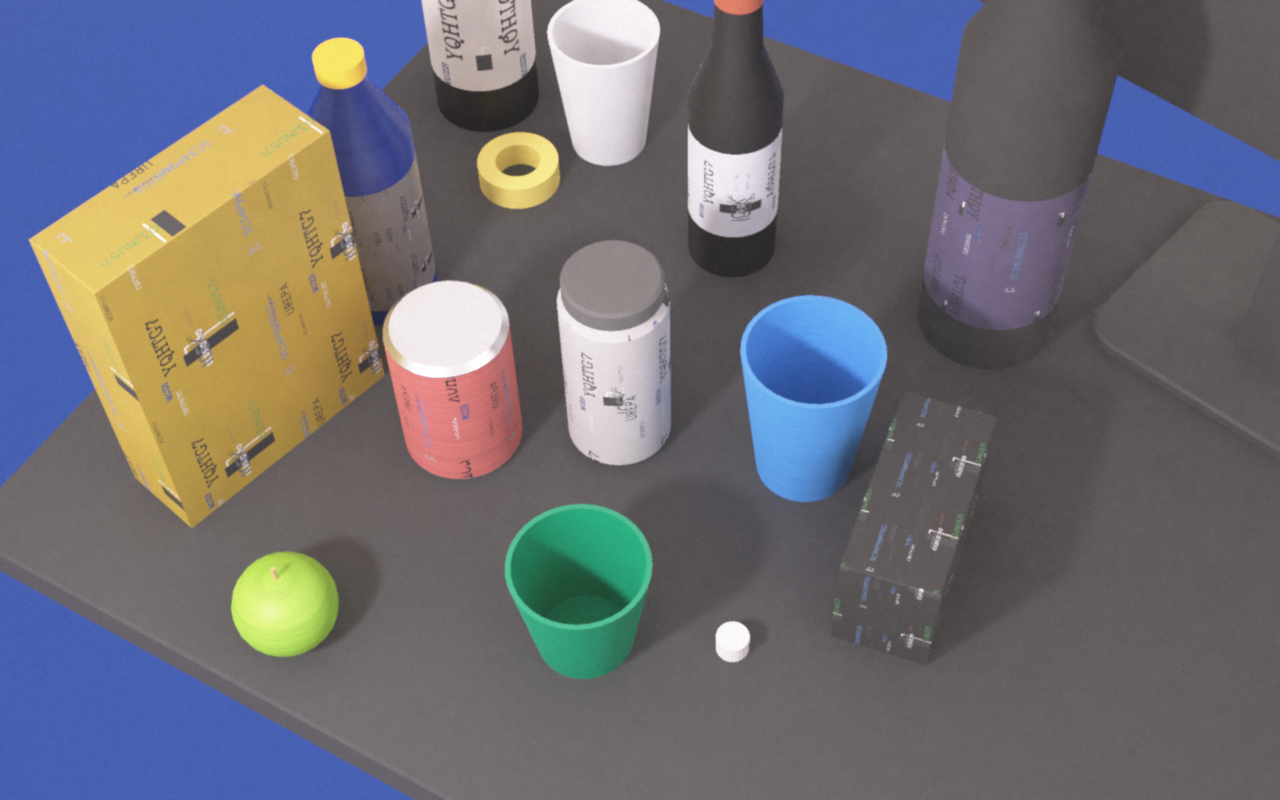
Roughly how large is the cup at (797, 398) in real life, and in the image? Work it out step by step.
Real size ≈ 12.4 cm
Edge pixels: (768, 487), (831, 298)
Size in the image = √((831 - 768)² + (487 - 298)²) = 199 px
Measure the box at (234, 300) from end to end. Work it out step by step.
Real size ≈ 17.4 cm
Edge pixels: (97, 392), (350, 224)
Size in the image = √((350 - 97)² + (392 - 224)²) = 304 px
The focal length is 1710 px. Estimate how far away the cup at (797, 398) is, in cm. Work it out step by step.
Depth = focal length × real size / size in the image = 1710 × 12.4 / 199 = 106.6 cm
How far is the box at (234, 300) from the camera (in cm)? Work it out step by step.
Depth = focal length × real size / size in the image = 1710 × 17.4 / 304 = 97.9 cm
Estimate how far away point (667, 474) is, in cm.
106.3
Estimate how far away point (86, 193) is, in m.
2.473
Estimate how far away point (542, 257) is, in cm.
117.7
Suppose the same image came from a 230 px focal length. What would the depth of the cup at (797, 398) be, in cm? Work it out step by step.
Depth = focal length × real size / size in the image = 230 × 12.4 / 199 = 14.3 cm
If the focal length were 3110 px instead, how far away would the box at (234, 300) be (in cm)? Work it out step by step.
Depth = focal length × real size / size in the image = 3110 × 17.4 / 304 = 178.0 cm
